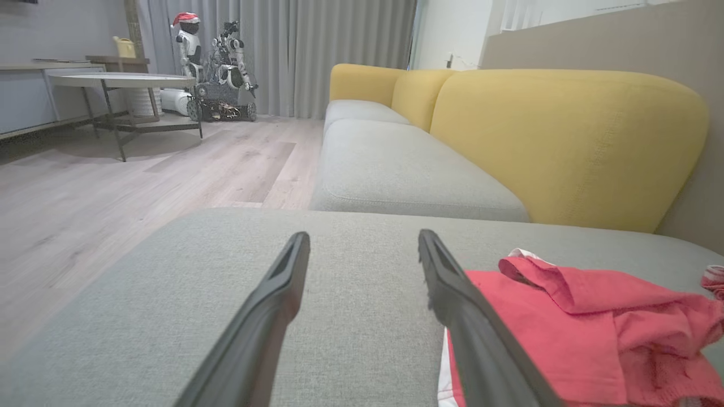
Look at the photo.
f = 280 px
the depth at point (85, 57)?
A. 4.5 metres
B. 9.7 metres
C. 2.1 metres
C

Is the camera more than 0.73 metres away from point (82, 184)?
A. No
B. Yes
B

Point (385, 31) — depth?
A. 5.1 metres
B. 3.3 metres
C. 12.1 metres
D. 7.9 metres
B

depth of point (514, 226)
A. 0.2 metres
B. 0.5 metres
B

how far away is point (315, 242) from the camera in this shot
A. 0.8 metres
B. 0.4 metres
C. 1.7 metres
B

